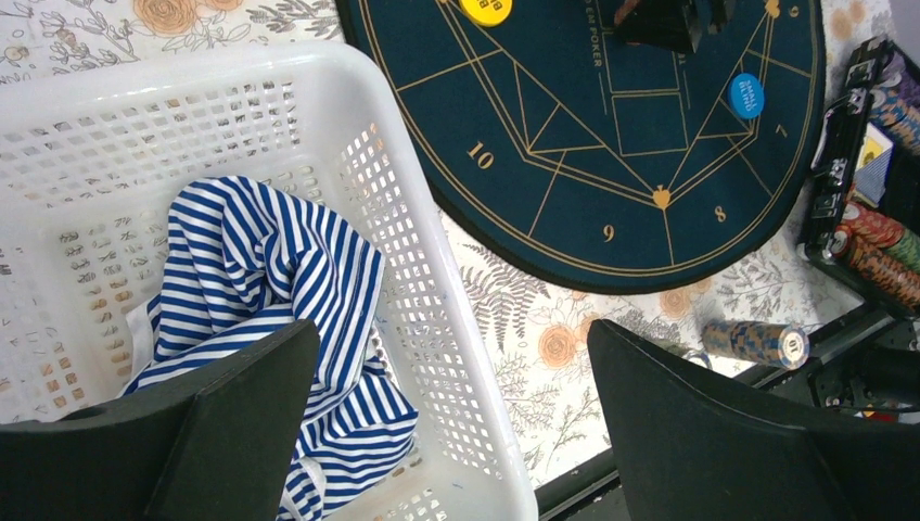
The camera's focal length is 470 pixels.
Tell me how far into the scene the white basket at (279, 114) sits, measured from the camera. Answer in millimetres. 299 mm
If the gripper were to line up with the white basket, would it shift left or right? Left
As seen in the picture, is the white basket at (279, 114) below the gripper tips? No
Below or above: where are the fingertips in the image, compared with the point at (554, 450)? Above
